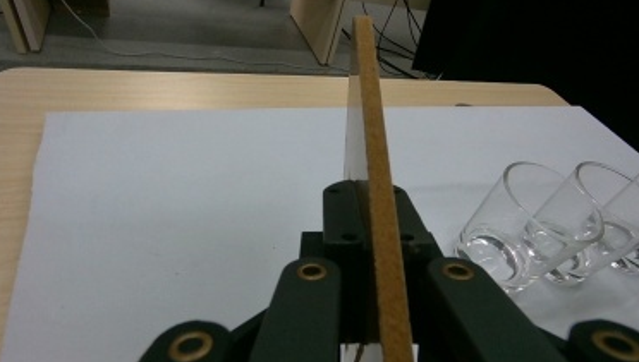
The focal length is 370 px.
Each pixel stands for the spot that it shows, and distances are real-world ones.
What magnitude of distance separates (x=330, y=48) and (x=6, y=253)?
5.666 ft

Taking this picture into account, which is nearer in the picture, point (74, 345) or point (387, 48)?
point (74, 345)

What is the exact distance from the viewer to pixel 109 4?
1720mm

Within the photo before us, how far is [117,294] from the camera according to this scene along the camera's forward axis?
0.23 m

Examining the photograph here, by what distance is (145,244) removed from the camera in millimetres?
254

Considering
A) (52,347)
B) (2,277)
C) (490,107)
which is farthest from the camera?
(490,107)

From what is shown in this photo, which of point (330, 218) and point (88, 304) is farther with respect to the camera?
point (88, 304)

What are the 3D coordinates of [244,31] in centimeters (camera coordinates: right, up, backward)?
(-38.0, 76.4, -192.1)

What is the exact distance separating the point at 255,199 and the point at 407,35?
2.36m

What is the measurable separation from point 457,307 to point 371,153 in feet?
0.12

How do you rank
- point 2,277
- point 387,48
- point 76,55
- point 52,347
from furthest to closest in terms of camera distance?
point 387,48
point 76,55
point 2,277
point 52,347

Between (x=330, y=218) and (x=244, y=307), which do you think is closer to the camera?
(x=330, y=218)

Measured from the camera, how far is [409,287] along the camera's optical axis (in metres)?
0.08

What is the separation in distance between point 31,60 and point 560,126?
5.466ft

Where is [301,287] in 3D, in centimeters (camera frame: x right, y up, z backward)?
(-0.3, -1.9, -6.7)

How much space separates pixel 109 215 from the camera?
0.26 metres

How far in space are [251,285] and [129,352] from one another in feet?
0.26

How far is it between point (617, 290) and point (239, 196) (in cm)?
34.5

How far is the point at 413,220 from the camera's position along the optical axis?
0.290ft

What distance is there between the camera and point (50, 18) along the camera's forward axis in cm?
159.8

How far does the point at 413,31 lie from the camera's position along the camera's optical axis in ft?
7.69

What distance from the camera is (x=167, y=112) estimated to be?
0.35 m

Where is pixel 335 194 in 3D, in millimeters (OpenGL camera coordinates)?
(5, -4, -109)
